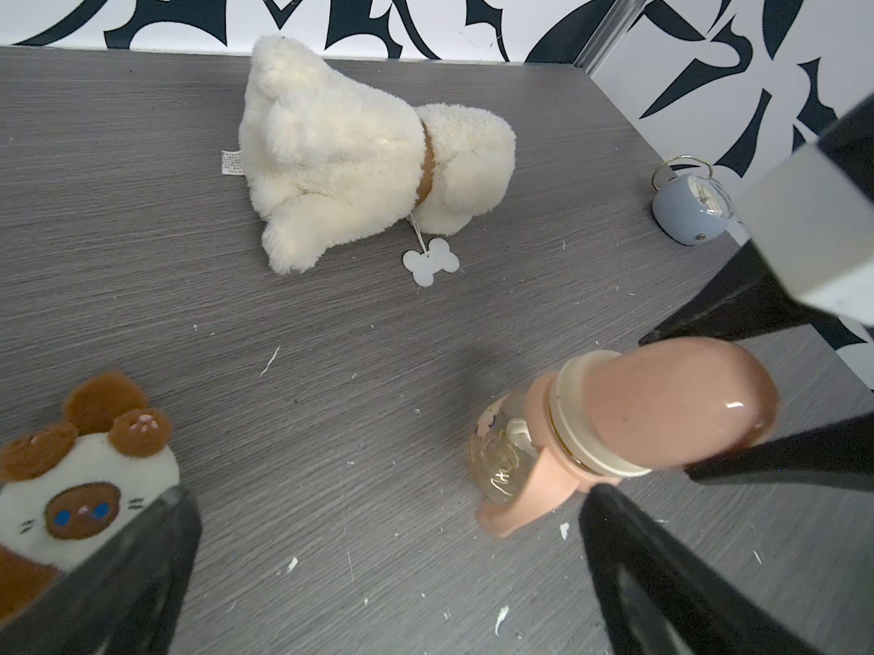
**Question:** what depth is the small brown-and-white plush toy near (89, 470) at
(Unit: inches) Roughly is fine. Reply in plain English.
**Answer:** The small brown-and-white plush toy near (89, 470) lies at roughly 8in from the camera.

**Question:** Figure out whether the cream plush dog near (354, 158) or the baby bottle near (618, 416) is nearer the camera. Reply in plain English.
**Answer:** Comparing how far the baby bottle near (618, 416) and the cream plush dog near (354, 158) are from the camera, the nearer is the baby bottle.

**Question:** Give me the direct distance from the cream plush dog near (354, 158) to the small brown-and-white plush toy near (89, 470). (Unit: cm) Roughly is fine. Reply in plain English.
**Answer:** The cream plush dog near (354, 158) and the small brown-and-white plush toy near (89, 470) are 23cm apart.

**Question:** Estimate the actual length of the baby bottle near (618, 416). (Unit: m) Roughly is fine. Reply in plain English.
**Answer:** The actual length of the baby bottle near (618, 416) is close to 0.17m.

